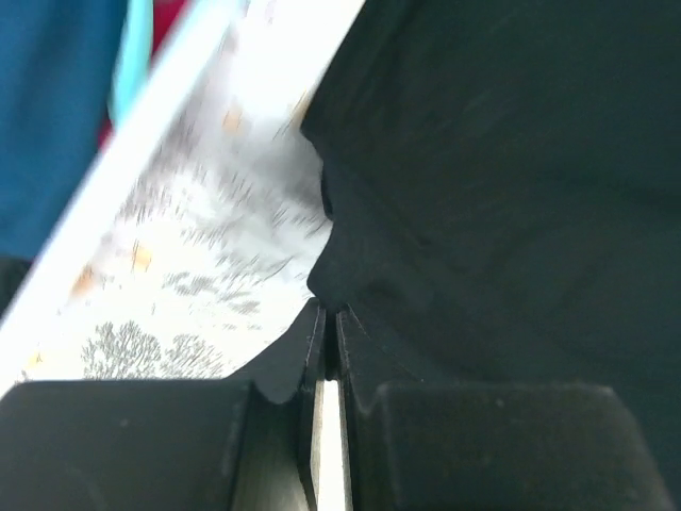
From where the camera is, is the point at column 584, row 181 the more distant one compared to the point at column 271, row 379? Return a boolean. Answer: True
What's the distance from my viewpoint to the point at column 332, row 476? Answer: ~267 millimeters.
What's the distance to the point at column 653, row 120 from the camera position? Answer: ~222 millimeters.
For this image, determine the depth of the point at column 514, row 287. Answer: ~247 millimeters.
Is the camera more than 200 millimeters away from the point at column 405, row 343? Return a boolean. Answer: True
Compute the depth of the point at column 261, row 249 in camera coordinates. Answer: ~255 millimeters.
